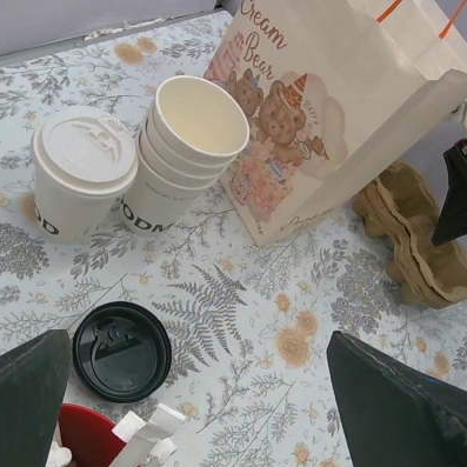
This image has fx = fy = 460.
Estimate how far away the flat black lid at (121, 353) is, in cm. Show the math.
Actual span ~ 9.3 cm
Endpoints: (121, 301), (121, 402)
Span in the image = 402 - 301 = 101 px
Distance = focal length * actual span / span in the image = 460 * 9.3 / 101 = 42.4 cm
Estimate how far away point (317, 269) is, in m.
0.603
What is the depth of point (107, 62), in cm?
60.6
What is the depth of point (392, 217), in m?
0.615
